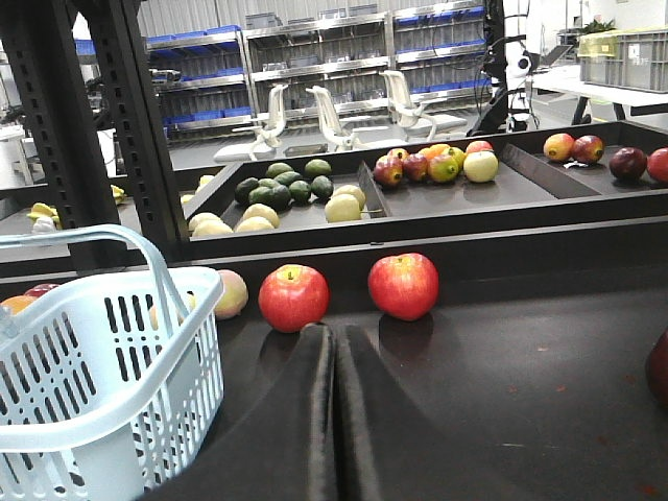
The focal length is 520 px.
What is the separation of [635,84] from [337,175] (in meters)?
1.342

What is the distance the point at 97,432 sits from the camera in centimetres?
34.3

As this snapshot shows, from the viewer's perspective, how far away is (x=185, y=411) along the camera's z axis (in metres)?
0.475

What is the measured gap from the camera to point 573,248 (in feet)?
2.575

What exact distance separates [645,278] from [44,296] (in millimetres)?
784

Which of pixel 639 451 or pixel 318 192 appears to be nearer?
pixel 639 451

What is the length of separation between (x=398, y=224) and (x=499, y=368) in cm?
36.6

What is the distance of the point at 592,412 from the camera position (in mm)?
502

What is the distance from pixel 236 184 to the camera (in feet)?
4.886

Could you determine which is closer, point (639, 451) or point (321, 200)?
point (639, 451)

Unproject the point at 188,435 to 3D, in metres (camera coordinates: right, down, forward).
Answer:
(-0.131, 0.186, 0.483)

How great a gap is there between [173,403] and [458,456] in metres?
0.424

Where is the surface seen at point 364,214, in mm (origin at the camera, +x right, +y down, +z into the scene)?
(78, -48, 1176)

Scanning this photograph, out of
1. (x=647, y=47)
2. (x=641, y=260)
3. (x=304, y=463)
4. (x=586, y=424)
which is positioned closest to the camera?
(x=304, y=463)

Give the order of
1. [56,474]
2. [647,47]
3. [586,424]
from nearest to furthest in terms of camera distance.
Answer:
[56,474]
[586,424]
[647,47]

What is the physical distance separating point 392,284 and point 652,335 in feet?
1.019

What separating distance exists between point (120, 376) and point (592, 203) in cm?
76.6

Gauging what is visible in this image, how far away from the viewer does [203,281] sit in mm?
566

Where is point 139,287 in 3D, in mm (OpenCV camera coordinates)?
(-216, 59, 589)

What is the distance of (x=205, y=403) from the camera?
1.724ft

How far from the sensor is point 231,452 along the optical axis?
6.8 cm

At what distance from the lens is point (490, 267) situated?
803mm
